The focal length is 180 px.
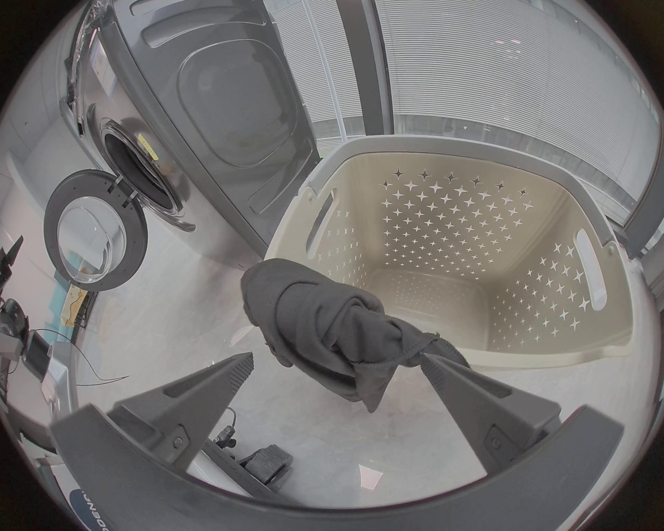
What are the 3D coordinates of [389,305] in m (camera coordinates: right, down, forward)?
(0.150, 0.106, 0.452)

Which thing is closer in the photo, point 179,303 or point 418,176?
point 418,176

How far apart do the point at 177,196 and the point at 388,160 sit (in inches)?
17.41

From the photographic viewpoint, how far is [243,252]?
436 mm

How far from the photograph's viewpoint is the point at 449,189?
0.239 m

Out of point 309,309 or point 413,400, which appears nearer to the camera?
point 309,309

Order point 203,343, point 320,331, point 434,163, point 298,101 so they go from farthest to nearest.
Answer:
point 203,343
point 298,101
point 434,163
point 320,331

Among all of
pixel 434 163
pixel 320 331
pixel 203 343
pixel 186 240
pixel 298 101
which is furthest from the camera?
pixel 186 240

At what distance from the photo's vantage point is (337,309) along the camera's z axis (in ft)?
0.346

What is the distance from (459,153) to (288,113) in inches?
15.69

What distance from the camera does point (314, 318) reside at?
0.100 m

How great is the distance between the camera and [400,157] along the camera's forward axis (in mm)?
229

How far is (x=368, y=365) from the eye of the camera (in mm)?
109

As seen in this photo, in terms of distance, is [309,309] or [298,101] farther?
[298,101]

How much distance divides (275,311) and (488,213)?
0.345 meters

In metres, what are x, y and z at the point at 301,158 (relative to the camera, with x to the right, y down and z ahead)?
(-0.086, -0.295, 0.448)

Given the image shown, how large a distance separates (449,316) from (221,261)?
781 mm

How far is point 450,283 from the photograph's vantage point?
1.380 feet

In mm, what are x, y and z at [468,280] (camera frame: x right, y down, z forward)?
(348, 39, 392)

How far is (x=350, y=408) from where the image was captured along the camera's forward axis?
341 mm

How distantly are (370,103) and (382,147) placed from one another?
0.396m

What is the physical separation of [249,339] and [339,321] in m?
0.501

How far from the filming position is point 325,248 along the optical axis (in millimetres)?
249
